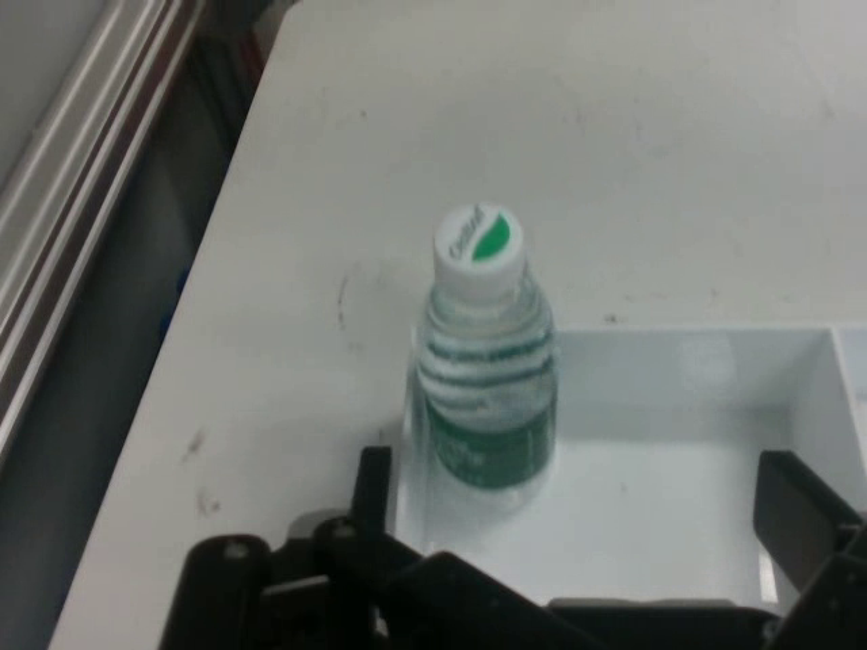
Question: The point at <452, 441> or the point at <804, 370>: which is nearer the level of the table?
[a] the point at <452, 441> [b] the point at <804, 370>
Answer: b

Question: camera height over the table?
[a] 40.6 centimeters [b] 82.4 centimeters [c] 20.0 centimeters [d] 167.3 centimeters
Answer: a

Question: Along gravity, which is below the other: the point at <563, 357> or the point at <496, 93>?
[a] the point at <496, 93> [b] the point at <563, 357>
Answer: a

